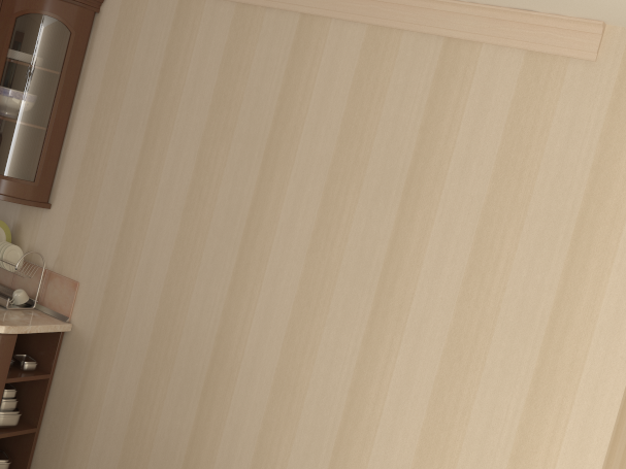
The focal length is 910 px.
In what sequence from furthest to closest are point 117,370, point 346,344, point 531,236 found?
point 117,370
point 346,344
point 531,236

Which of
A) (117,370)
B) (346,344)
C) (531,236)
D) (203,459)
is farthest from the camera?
(117,370)

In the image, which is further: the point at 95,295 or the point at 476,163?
the point at 95,295

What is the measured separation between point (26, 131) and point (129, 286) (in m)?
0.85

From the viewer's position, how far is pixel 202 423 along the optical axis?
3.72 meters

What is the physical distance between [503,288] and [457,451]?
1.93 ft

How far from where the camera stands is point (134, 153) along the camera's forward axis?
397cm

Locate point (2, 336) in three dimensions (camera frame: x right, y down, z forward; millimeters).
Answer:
(-1286, 423, 3753)

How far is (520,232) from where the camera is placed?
314 cm

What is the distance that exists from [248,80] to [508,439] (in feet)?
5.60

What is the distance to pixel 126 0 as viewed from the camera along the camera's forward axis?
4.05m

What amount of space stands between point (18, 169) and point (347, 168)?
5.15 ft

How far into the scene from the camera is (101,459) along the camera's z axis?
396cm

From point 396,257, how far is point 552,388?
70 centimetres

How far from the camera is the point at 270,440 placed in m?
3.57

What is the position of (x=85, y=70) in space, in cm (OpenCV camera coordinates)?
(-105, -75, 414)

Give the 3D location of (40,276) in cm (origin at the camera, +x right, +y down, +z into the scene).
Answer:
(-126, 20, 419)

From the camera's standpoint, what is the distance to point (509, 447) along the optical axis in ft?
10.2

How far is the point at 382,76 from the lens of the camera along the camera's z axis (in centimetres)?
342

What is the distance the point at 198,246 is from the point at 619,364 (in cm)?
170

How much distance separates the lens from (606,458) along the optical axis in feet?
9.88

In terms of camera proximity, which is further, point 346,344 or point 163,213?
point 163,213
